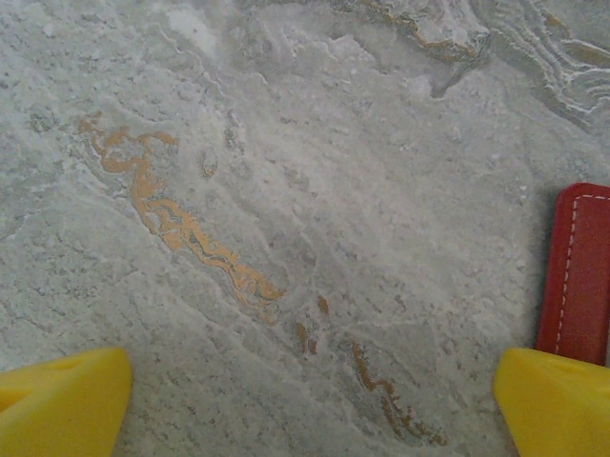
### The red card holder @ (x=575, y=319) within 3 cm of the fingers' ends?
No.

